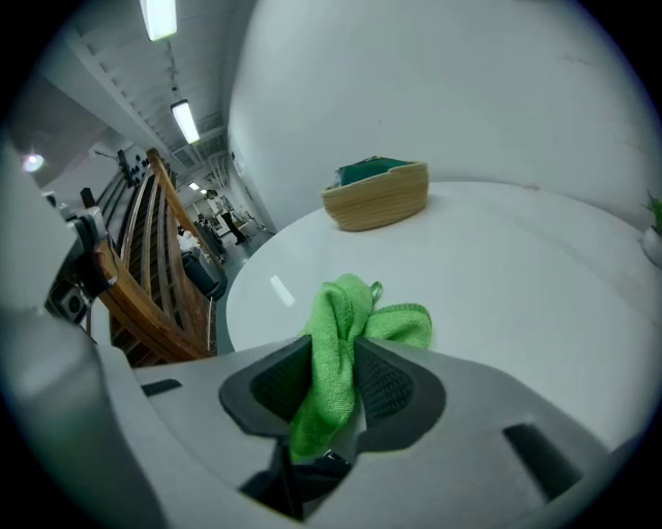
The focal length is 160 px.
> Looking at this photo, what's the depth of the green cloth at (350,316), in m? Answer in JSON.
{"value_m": 0.112}
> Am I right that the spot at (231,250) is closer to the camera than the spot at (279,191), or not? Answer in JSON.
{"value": false}
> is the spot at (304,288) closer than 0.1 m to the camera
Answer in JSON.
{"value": false}
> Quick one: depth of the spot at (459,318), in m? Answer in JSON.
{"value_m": 0.102}
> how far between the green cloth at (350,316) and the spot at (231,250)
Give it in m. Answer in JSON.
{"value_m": 4.177}
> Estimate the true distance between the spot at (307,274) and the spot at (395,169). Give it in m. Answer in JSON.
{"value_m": 0.213}
